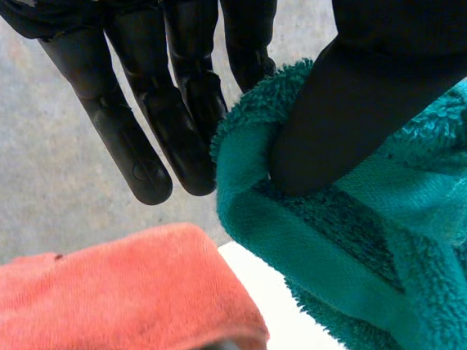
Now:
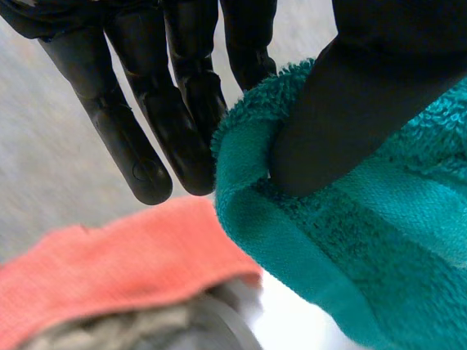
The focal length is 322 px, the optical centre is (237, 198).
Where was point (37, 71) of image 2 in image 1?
[29, 77]
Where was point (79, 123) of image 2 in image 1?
[72, 137]
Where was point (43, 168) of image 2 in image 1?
[27, 185]
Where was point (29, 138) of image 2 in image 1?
[14, 150]
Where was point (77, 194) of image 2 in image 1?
[62, 216]
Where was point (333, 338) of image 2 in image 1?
out of view
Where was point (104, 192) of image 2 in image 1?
[93, 215]
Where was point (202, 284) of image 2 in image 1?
out of view
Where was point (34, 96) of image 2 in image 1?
[24, 105]
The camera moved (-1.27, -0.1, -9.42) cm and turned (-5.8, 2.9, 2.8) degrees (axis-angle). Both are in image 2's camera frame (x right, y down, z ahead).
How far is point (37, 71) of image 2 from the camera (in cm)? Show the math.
Same point in image 1: (29, 77)
Lens distortion: small
With the camera's turn undone = (29, 77) rotated by (5.8, -2.9, -2.8) degrees = (-12, 45)
Disparity in x = -12 - 37 = -49 px
Pixels from centre = -12 - 237 = -249 px
Depth = (focal length * move right - pixels from centre * move ahead) / disparity = (322 * (-1.27) - (-249) * (-9.42)) / (-49) = (-408.94 - 2345.58) / (-49) = -2754.52 / (-49) = 56.2 cm
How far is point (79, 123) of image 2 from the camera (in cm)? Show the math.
Same point in image 1: (72, 137)
Lens distortion: small
With the camera's turn undone = (72, 137) rotated by (5.8, -2.9, -2.8) degrees = (43, 109)
Disparity in x = 43 - 79 = -36 px
Pixels from centre = 43 - 237 = -194 px
Depth = (focal length * move right - pixels from centre * move ahead) / disparity = (322 * (-1.27) - (-194) * (-9.42)) / (-36) = (-408.94 - 1827.48) / (-36) = -2236.42 / (-36) = 62.1 cm
